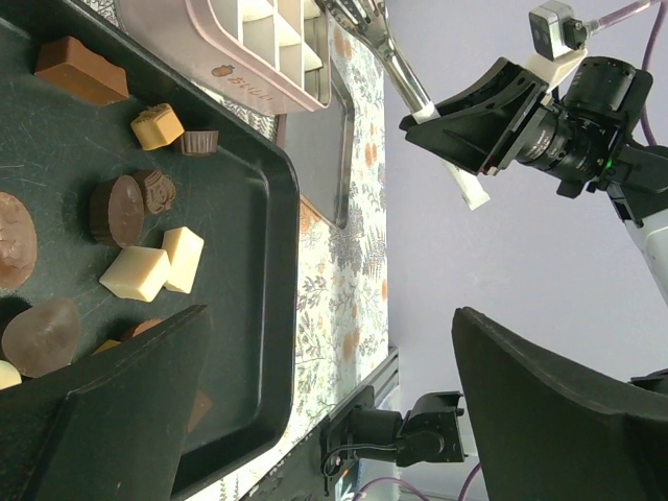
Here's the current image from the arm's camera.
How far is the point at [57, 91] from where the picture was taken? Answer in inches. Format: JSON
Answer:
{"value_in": 8}
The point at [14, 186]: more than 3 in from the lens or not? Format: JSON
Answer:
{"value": true}
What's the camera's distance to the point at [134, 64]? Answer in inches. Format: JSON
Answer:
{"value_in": 9}
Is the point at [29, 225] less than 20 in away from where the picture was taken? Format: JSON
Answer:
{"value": true}
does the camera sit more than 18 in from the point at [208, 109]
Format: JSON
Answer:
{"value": false}
